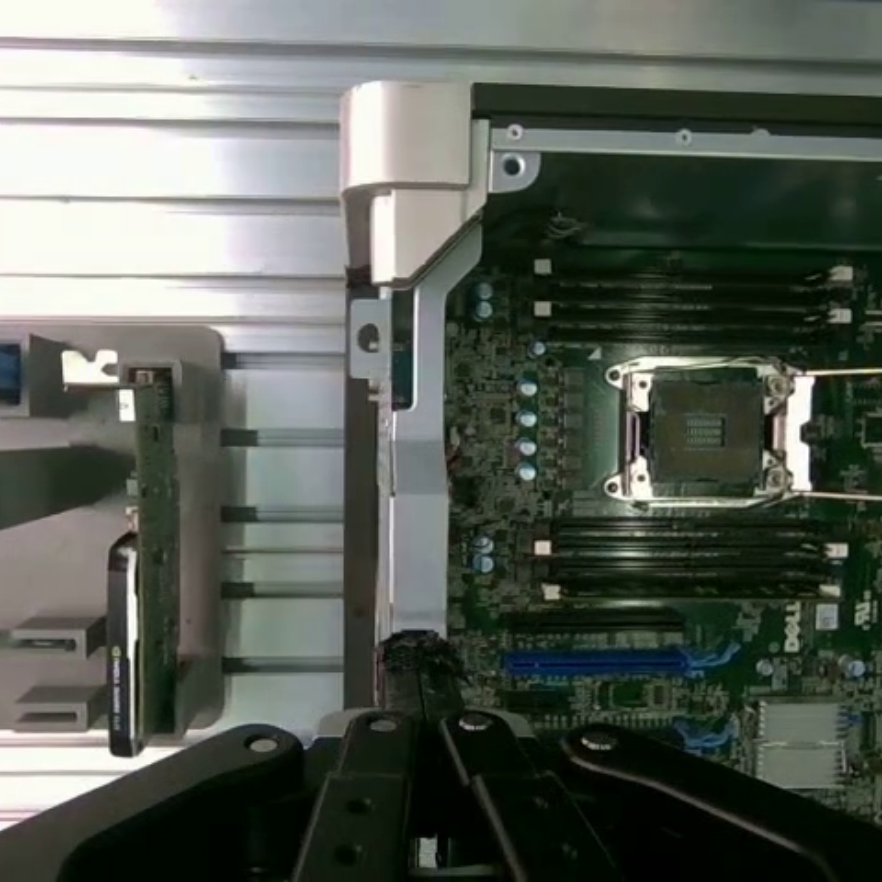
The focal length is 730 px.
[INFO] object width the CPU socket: 7.9 cm
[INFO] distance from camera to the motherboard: 36.2 cm
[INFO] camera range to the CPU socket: 36.1 cm
